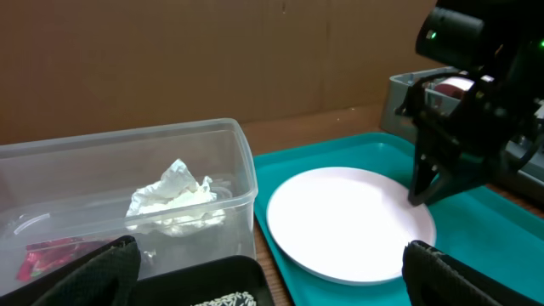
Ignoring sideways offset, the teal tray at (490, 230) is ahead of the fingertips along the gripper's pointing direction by 6.9 inches.
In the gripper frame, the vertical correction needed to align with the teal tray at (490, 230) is 5.8 inches down.
